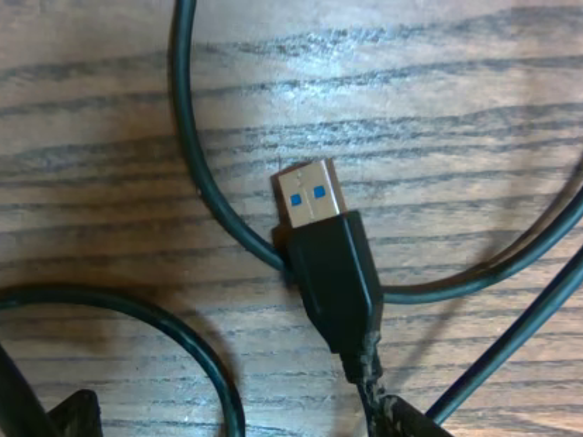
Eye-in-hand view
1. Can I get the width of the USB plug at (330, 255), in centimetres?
Something like 1.6 cm.
